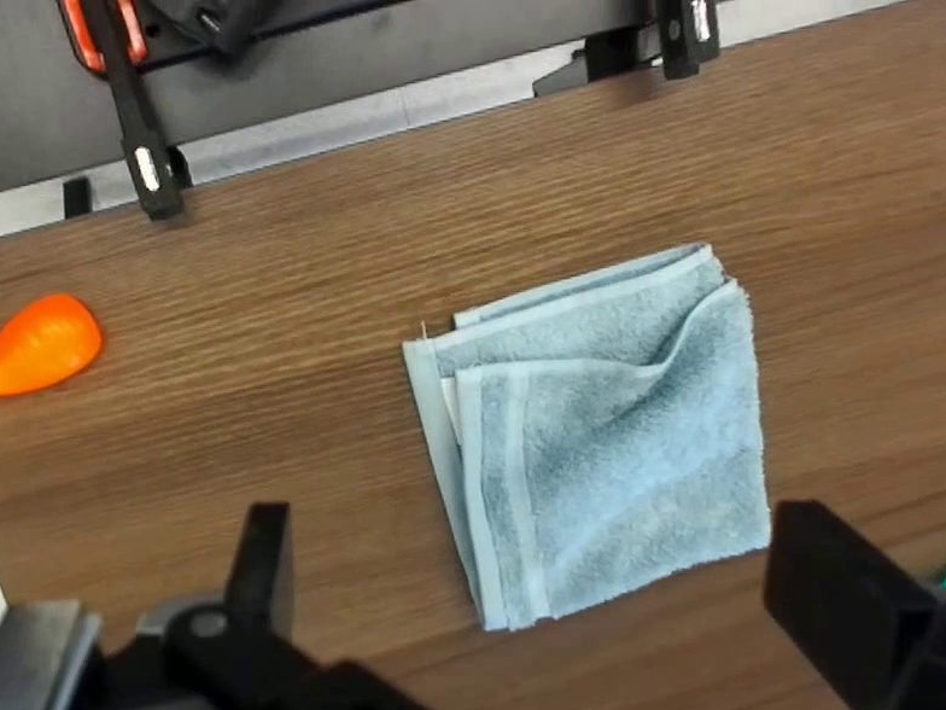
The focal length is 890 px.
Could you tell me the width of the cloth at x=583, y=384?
18.6 cm

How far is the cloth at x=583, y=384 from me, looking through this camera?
50.0 cm

